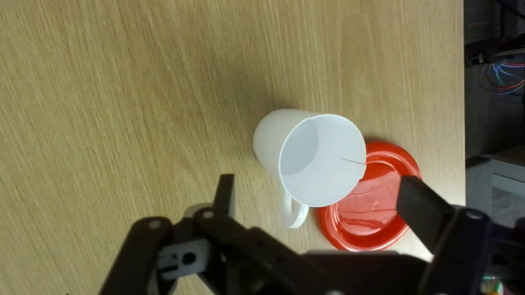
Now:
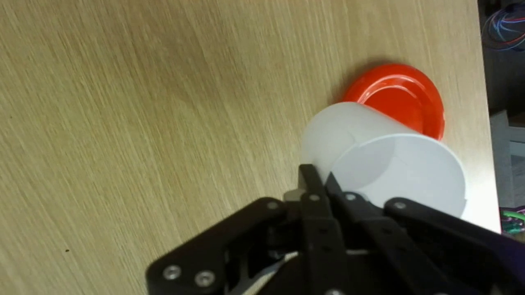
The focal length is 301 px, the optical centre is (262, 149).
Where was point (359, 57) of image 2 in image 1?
hidden
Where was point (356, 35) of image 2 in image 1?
[348, 114]
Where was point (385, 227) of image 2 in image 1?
on the gripper
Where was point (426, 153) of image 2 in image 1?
hidden
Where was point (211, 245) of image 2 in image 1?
on the gripper
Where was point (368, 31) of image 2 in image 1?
[360, 111]
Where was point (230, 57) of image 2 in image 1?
[231, 132]
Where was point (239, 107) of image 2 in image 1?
[234, 175]
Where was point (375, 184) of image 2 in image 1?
hidden
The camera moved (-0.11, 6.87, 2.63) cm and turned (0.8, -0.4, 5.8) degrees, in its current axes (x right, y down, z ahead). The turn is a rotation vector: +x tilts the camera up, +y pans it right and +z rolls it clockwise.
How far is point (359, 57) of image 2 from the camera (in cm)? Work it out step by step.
Match in image 1: hidden, so can't triangulate
Estimated depth ≈ 29.5 cm
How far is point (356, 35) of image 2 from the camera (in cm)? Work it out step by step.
Match in image 1: (348, 114)
Lens distortion: small
Without the rotation = (348, 114) rotated by (-0.8, 0.4, -5.8) degrees = (346, 110)
Shift in y = 110 − 35 = 75 px
Pixels from centre = 110 − 149 = -39 px
Depth = (focal length × move down − pixels from centre × move ahead) ÷ shift = (301 × 6.87 − (-39) × 2.63) ÷ 75 = (2067.87 − (-102.57)) ÷ 75 = 2170.44 ÷ 75 = 28.9 cm
